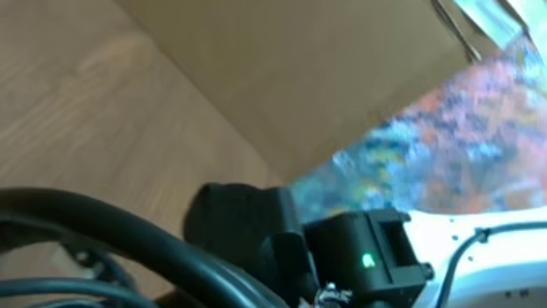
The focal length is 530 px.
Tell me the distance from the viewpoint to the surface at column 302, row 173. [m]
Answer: The surface at column 302, row 173 sits about 1.080 meters away.
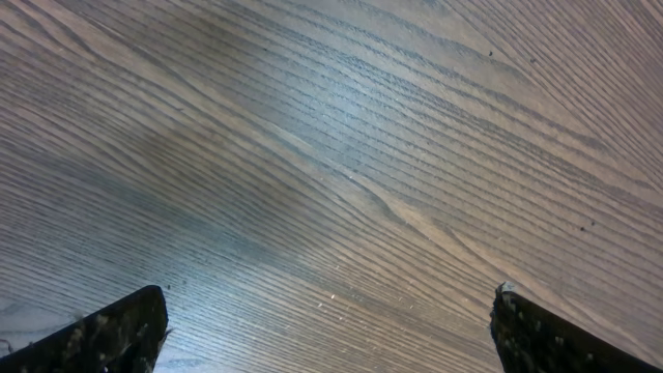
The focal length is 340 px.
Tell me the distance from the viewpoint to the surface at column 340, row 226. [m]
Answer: The surface at column 340, row 226 sits about 0.230 meters away.
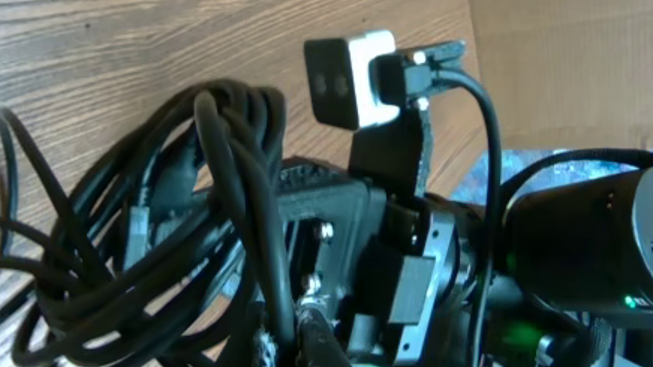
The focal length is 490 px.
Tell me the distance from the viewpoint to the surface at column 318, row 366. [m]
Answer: The surface at column 318, row 366 sits about 0.069 meters away.
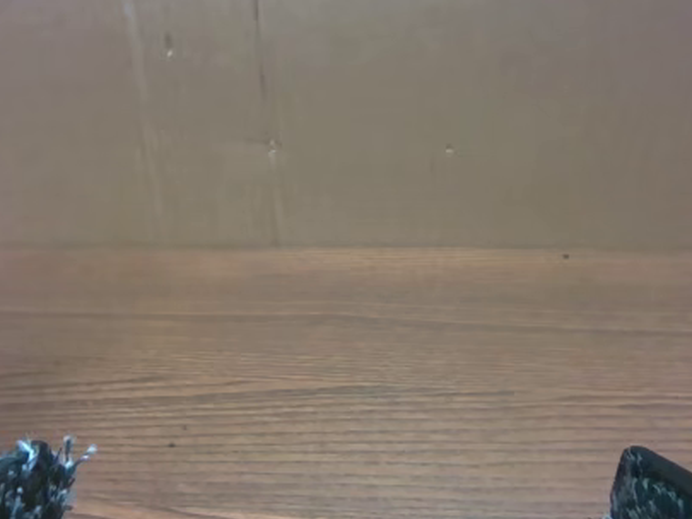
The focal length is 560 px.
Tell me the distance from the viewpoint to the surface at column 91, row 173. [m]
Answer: The surface at column 91, row 173 sits about 0.650 meters away.
